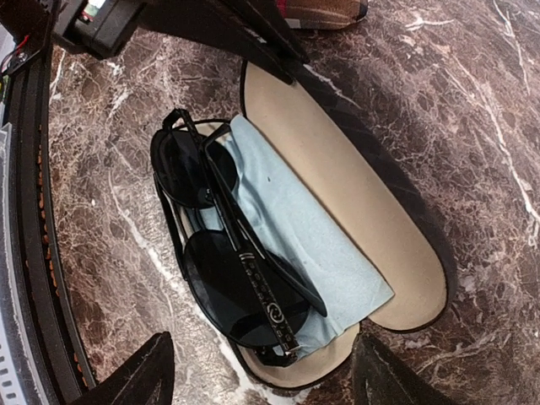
The gap between the jaw tips and the plaid case at [312, 14] is about 22.8cm.
To bring the jaws onto the light blue cloth at [291, 224] vertically in the wrist view, the gripper should travel 1.6cm up.
The z-distance from the camera to the light blue cloth at [291, 224] is 14.3cm.
Taken left-right from the claw, the light blue cloth at [291, 224] is located 1.4cm to the right.
